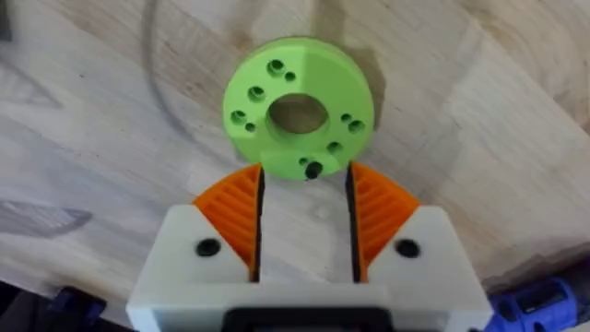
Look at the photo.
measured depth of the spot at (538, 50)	7.4 inches.
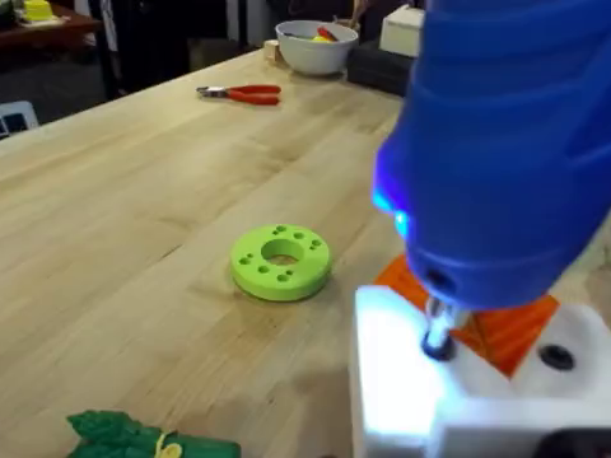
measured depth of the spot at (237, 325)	14.6 inches.
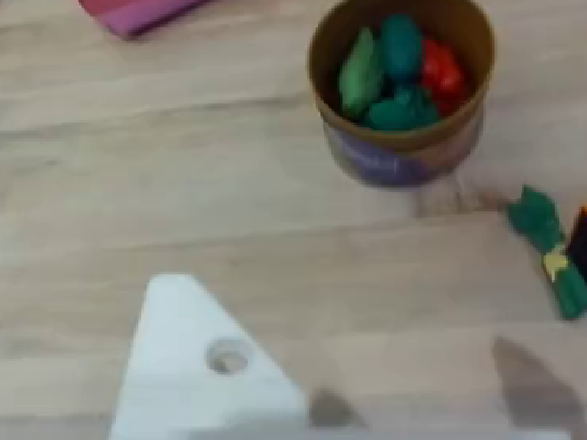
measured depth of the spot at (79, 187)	22.9 inches.
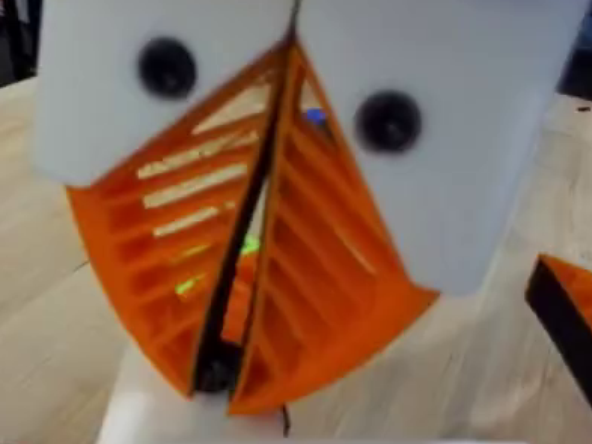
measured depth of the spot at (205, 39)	4.1 inches.
